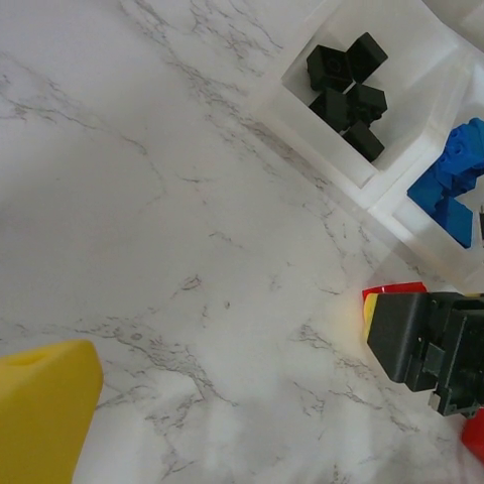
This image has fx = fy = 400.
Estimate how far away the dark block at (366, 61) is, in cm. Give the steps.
True size ~ 3.1 cm
Opposite edges: (351, 46), (375, 70)
Size in the image = sqrt((375 - 351)**2 + (70 - 46)**2) = 34 px
Depth = focal length * true size / size in the image = 400 * 3.1 / 34 = 36.5 cm
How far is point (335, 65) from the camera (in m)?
0.340
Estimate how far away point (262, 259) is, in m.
0.277
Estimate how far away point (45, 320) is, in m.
0.203
